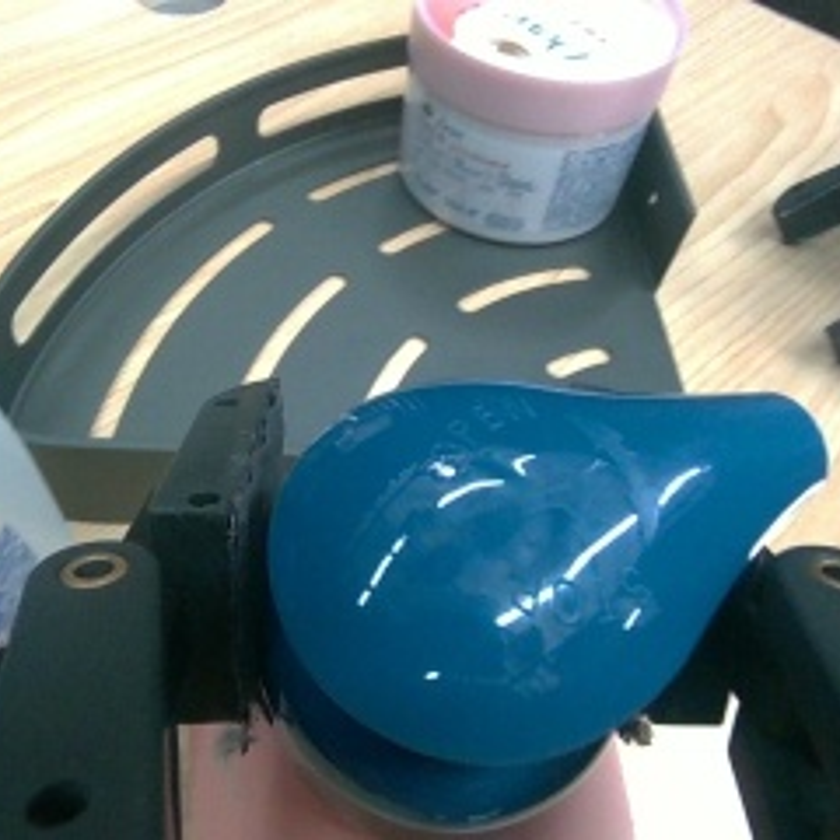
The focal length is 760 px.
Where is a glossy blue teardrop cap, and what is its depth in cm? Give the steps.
Pixel: (519, 526)
Endpoints: (269, 564), (731, 586)
Size in pixels = sqrt((731 - 269)**2 + (586 - 564)**2) = 463 px
Real size ~ 4.7 cm
Depth = focal length * real size / size in pixels = 760 * 4.7 / 463 = 7.7 cm
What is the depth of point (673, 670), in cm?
7.3
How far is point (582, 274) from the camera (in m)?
0.292
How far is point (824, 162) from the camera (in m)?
0.345
